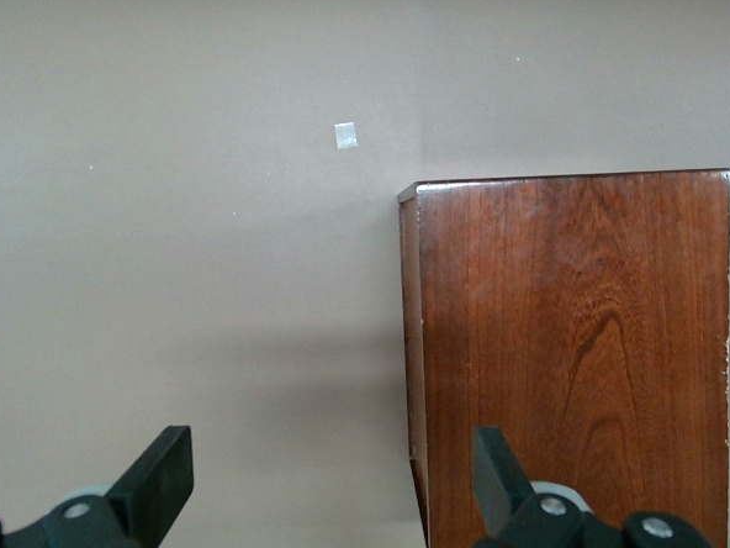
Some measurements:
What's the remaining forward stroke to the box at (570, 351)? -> 22.7 centimetres
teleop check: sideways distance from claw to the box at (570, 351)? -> 18.0 centimetres to the right
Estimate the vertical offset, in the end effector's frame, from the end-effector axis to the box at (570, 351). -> 3.5 centimetres down
